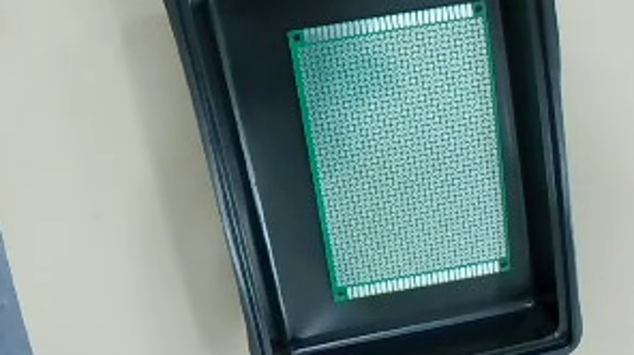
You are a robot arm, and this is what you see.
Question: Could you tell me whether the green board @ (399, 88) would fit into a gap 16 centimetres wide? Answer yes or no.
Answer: yes

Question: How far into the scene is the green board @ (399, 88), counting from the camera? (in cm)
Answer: around 30.4 centimetres

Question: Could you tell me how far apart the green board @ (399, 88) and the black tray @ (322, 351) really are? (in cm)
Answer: around 12.1 centimetres

